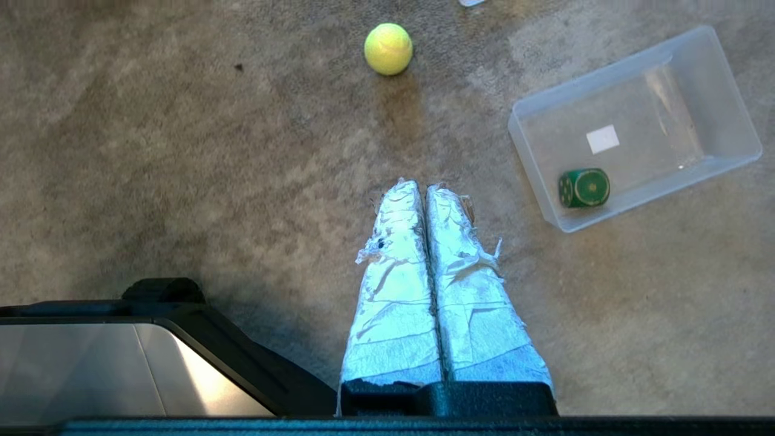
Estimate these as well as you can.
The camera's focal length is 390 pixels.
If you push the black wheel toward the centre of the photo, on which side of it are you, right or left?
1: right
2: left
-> 2
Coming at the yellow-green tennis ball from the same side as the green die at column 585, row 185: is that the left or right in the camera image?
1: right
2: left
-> 1
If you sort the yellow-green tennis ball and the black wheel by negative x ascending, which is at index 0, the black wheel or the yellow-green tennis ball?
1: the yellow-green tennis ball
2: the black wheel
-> 1
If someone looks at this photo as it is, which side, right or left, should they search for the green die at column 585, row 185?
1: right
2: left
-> 1
